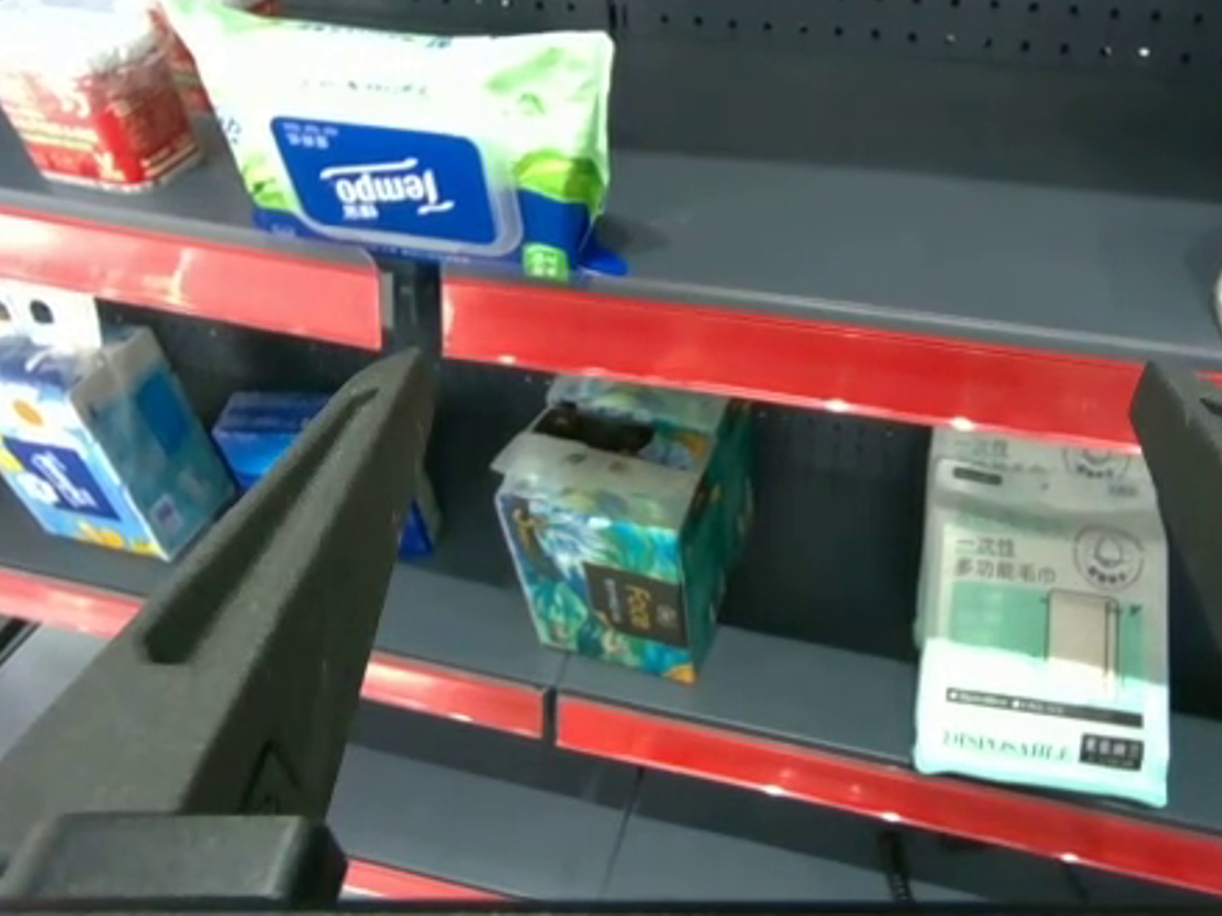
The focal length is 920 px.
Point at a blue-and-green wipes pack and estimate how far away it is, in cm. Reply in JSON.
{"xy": [399, 137], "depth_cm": 35.9}
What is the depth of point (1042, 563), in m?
0.64
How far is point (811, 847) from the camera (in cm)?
89.6
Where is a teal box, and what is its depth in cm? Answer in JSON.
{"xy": [624, 530], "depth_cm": 55.9}
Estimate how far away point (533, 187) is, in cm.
37.3
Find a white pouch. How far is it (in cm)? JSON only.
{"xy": [1042, 611], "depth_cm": 62.9}
